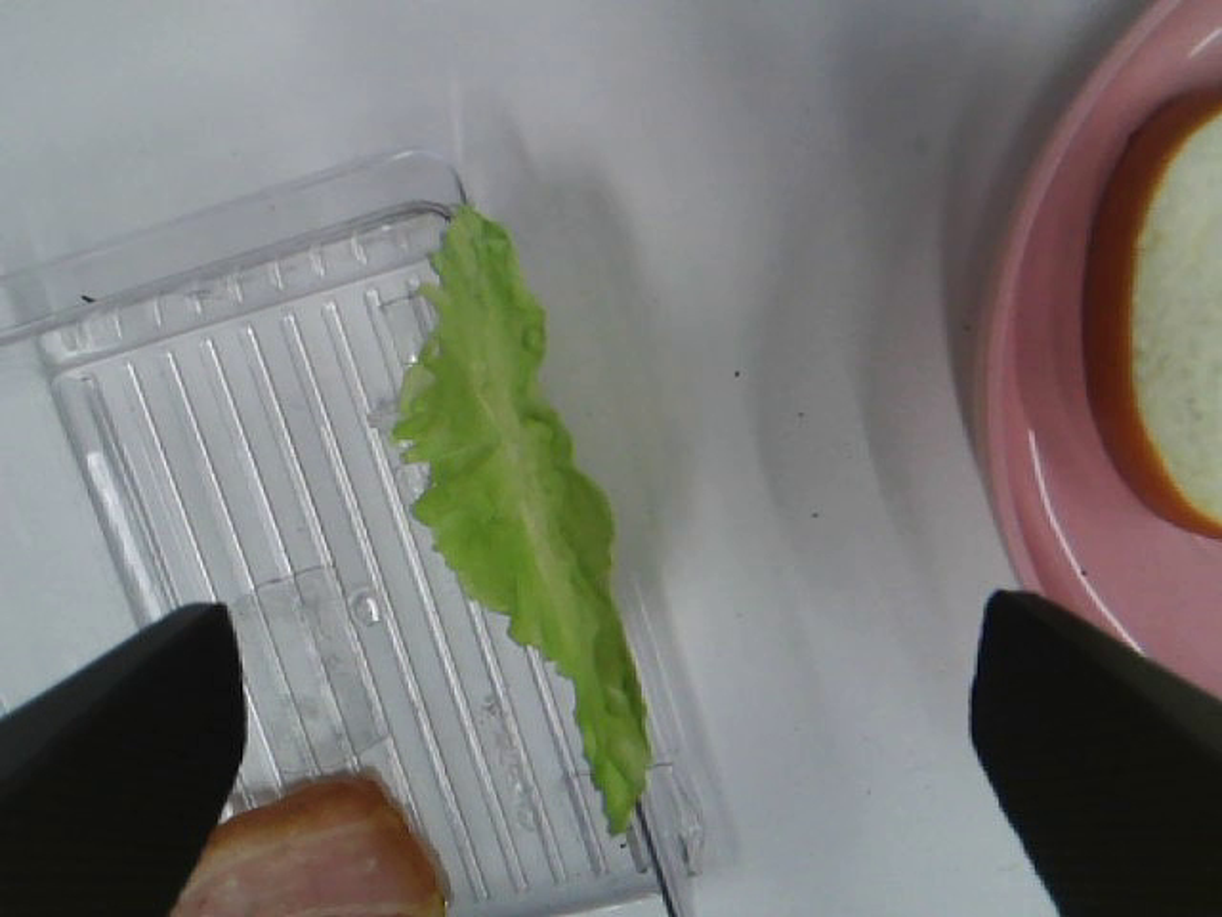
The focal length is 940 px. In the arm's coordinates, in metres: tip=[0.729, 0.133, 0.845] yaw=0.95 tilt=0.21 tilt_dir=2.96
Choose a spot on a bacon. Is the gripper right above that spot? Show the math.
Bacon: pixel (329, 851)
Where the gripper would land: (640, 463)
Error right in the picture ≈ -0.078 m
Error up in the picture ≈ -0.104 m
Picture right, in the arm's axes = (cos(yaw), sin(yaw)) = (cos(0.95), sin(0.95)) = (0.582, 0.813)
Picture up, in the arm's axes = (-sin(yaw), cos(yaw)) = (-0.813, 0.582)
Move = error right × picture right + error up × picture up = -0.078 × (0.582, 0.813) + (-0.104) × (-0.813, 0.582) = (0.039, -0.124) m
New position = tip + move = (0.729, 0.133) + (0.039, -0.124) = (0.768, 0.009) m
Distance to move = √(0.039² + (-0.124)²) = 0.130 m
Lined up (within 0.02 m)? 0.130 ≥ 0.02, so no
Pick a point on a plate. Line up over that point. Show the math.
Plate: pixel (1142, 577)
Where the gripper would land: (640, 463)
Error right in the picture ≈ 0.117 m
Error up in the picture ≈ -0.019 m
Picture right, in the arm's axes = (cos(yaw), sin(yaw)) = (cos(0.95), sin(0.95)) = (0.582, 0.813)
Picture up, in the arm's axes = (-sin(yaw), cos(yaw)) = (-0.813, 0.582)
Move = error right × picture right + error up × picture up = 0.117 × (0.582, 0.813) + (-0.019) × (-0.813, 0.582) = (0.084, 0.084) m
New position = tip + move = (0.729, 0.133) + (0.084, 0.084) = (0.813, 0.217) m
Distance to move = √(0.084² + 0.084²) = 0.119 m
Lined up before the move (within 0.02 m)? 0.119 ≥ 0.02, so no
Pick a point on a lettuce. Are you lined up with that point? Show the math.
Lettuce: pixel (520, 572)
Where the gripper would land: (640, 463)
Error right in the picture ≈ -0.027 m
Error up in the picture ≈ -0.023 m
Picture right, in the arm's axes = (cos(yaw), sin(yaw)) = (cos(0.95), sin(0.95)) = (0.582, 0.813)
Picture up, in the arm's axes = (-sin(yaw), cos(yaw)) = (-0.813, 0.582)
Move = error right × picture right + error up × picture up = -0.027 × (0.582, 0.813) + (-0.023) × (-0.813, 0.582) = (0.003, -0.035) m
New position = tip + move = (0.729, 0.133) + (0.003, -0.035) = (0.732, 0.098) m
Distance to move = √(0.003² + (-0.035)²) = 0.035 m
Lined up (within 0.02 m)? 0.035 ≥ 0.02, so no
